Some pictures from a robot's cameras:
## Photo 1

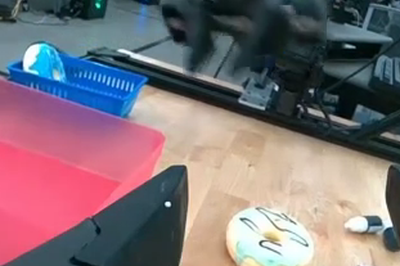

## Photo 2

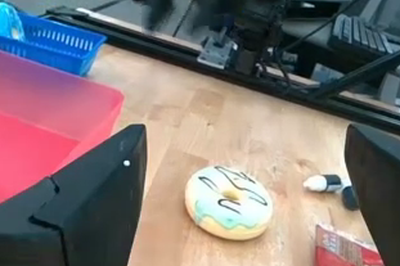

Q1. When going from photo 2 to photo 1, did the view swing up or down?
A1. Up.

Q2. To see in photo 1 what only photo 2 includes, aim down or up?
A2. Down.

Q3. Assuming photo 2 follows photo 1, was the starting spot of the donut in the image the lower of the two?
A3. Yes.

